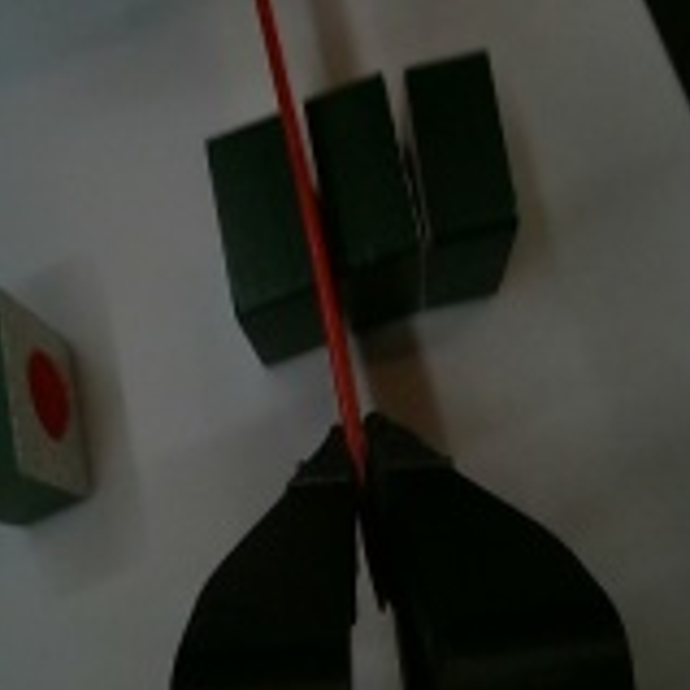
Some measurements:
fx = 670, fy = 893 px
the white board at (x=54, y=97) distance from viewpoint ... 0.20 m
closer to camera (pixel (x=557, y=41) vs the sushi roll at (x=449, y=175)) ... The sushi roll at (x=449, y=175)
pixel (x=475, y=175) depth from viewpoint ... 0.14 m
distant one of pixel (x=136, y=392), pixel (x=405, y=219) ... Pixel (x=136, y=392)
